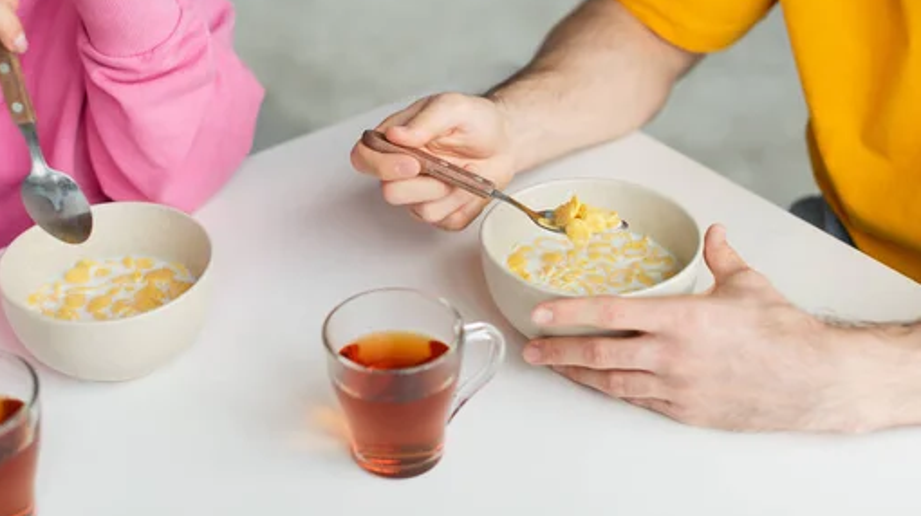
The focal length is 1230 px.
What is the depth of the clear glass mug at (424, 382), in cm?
89.0
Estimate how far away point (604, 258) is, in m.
1.054
